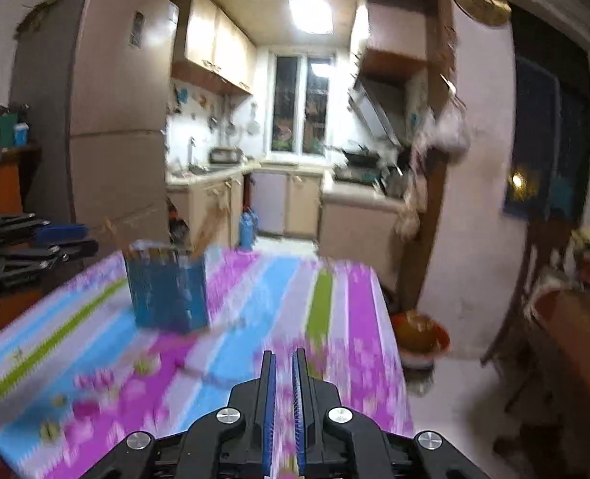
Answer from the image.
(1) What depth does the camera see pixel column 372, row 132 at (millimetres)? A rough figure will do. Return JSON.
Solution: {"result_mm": 2557}
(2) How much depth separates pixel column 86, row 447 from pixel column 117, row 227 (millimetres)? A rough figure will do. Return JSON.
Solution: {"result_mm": 795}
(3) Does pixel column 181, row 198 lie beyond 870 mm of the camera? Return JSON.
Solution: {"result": true}
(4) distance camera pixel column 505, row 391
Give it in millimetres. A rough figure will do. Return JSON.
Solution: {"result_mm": 1198}
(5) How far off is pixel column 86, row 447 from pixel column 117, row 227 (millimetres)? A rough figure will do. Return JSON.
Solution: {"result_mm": 962}
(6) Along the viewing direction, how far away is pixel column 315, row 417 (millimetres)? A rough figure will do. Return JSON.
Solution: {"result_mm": 76}
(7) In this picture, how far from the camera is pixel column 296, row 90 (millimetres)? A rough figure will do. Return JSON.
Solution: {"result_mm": 3321}
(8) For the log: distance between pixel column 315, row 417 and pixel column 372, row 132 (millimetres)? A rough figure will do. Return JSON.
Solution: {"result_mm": 2793}
